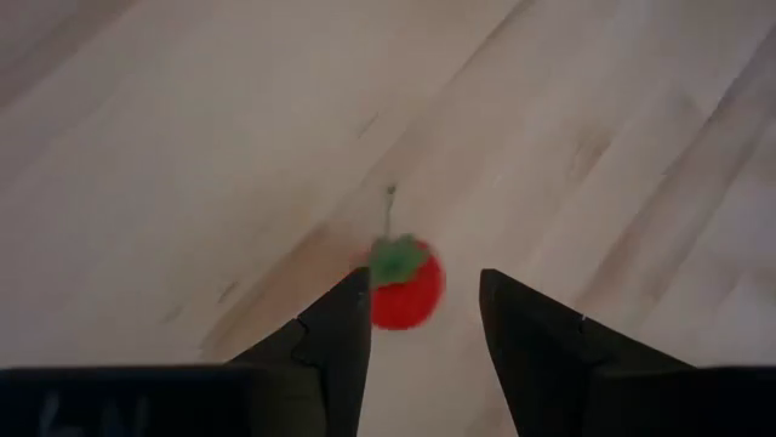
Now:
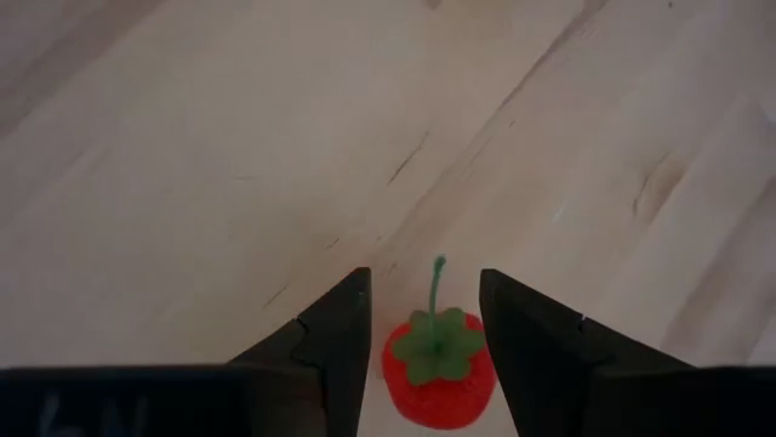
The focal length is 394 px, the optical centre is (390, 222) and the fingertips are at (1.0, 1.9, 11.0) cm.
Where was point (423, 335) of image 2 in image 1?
[383, 258]
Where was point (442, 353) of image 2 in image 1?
[397, 269]
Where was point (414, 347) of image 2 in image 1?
[375, 267]
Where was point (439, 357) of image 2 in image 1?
[394, 271]
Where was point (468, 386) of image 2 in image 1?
[415, 285]
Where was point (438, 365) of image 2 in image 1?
[393, 276]
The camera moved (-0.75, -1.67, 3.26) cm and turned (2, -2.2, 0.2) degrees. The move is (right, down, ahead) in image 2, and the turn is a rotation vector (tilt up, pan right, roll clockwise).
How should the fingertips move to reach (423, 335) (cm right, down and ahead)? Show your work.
Same point in image 1: (383, 258)
Lens distortion: small
Corrected for the turn = (383, 258) rotated by (-2, 2.2, -0.2) degrees = (398, 272)
Parallax in y = 272 - 335 = -63 px
Pixels from centre = 272 - 222 = 50 px
Depth = (focal length * move down - pixels from centre * move ahead) / parallax = (394 * (-1.67) - 50 * 3.26) / (-63) = (-657.98 - 163) / (-63) = -820.98 / (-63) = 13.0 cm
Right of the camera = (x - centre x) * depth / focal length = (423 - 390) * 13.0 / 394 = 1.1 cm
Down from the camera = (y - centre y) * depth / focal length = (335 - 222) * 13.0 / 394 = 3.7 cm
Offset = (right, down, depth) - fingertips = (1.1, 3.7, 13.0) - (1.0, 1.9, 11.0) = (0.1, 1.8, 2.0) cm
Between the fingers? no
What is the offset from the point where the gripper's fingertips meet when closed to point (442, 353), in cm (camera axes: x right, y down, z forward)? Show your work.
Same point in image 1: (397, 269)
Lens distortion: small
Corrected for the turn = (397, 269) rotated by (-2, 2.2, -0.2) degrees = (412, 283)
Parallax in y = 283 - 353 = -70 px
Pixels from centre = 283 - 222 = 61 px
Depth = (focal length * move down - pixels from centre * move ahead) / parallax = (394 * (-1.67) - 61 * 3.26) / (-70) = (-657.98 - 198.86) / (-70) = -856.84 / (-70) = 12.2 cm
Right of the camera = (x - centre x) * depth / focal length = (442 - 390) * 12.2 / 394 = 1.6 cm
Down from the camera = (y - centre y) * depth / focal length = (353 - 222) * 12.2 / 394 = 4.1 cm
Offset = (right, down, depth) - fingertips = (1.6, 4.1, 12.2) - (1.0, 1.9, 11.0) = (0.6, 2.2, 1.2) cm
Between the fingers? no
